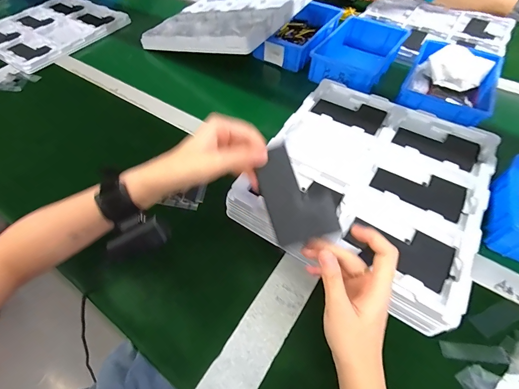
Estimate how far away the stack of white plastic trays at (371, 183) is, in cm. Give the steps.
Edges: (235, 179), (462, 316)
Actual size ~ 38.2 cm
Size in pixels = sqrt((462 - 235)**2 + (316 - 179)**2) = 265 px
Focal length ~ 290 px
Depth = focal length * actual size / size in pixels = 290 * 38.2 / 265 = 41.8 cm
